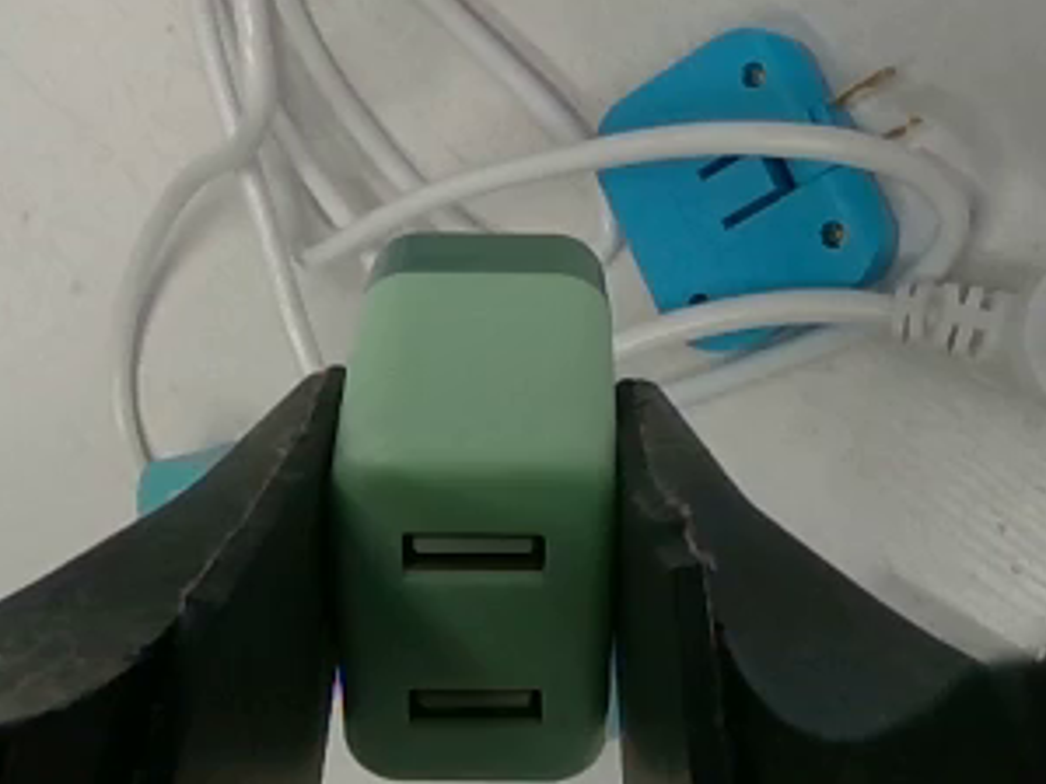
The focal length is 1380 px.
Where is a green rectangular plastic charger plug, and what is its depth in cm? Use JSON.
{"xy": [477, 404], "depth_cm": 12.6}
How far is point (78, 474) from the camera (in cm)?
45.9
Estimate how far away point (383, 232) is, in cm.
34.2
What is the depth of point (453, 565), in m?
0.123
